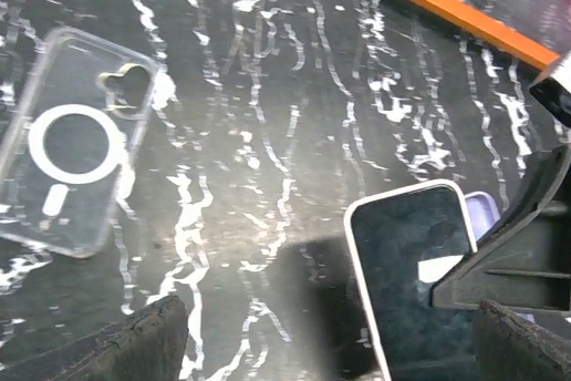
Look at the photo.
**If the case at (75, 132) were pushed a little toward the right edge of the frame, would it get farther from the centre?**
no

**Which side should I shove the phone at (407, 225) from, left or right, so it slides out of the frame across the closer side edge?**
left

